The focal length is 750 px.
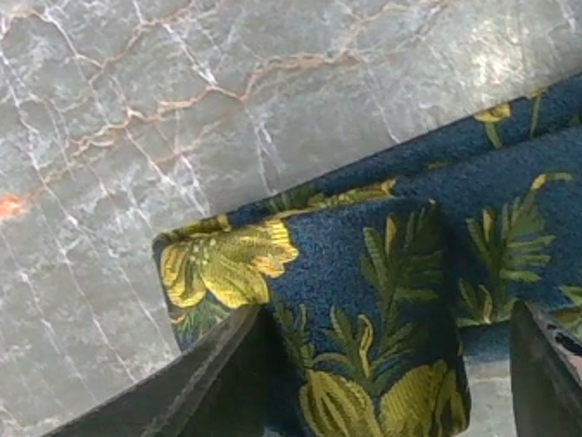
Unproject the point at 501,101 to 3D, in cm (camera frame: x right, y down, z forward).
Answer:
(4.3, -2.4, 14.7)

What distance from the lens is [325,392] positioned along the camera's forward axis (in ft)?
0.431

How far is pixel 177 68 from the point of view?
183mm

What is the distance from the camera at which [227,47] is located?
0.175 metres

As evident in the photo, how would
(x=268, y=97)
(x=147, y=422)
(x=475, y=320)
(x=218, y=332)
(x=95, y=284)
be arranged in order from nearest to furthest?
(x=147, y=422) < (x=218, y=332) < (x=475, y=320) < (x=268, y=97) < (x=95, y=284)

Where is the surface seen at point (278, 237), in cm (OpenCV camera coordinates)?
(-0.2, 0.3, 13.4)

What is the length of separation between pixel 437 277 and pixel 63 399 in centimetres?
14.7

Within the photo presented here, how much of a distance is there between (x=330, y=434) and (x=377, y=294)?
0.027 meters

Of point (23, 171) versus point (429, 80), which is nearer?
point (429, 80)

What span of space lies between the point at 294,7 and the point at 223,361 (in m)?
0.084

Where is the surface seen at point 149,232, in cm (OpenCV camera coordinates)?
(-3.6, 0.4, 20.1)

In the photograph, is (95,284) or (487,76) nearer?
(487,76)

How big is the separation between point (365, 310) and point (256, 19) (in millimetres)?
76

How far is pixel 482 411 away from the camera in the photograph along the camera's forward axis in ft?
0.549

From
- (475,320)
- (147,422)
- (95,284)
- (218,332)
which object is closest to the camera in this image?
(147,422)

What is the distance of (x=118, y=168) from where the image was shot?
20.0 cm

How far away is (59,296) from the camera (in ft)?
0.736

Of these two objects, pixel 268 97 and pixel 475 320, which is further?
pixel 268 97

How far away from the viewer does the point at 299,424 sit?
13.6 cm

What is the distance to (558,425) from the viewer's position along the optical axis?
0.102m

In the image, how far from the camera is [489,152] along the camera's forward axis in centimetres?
14.3

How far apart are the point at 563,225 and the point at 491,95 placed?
3.1cm

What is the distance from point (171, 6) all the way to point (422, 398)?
108 mm
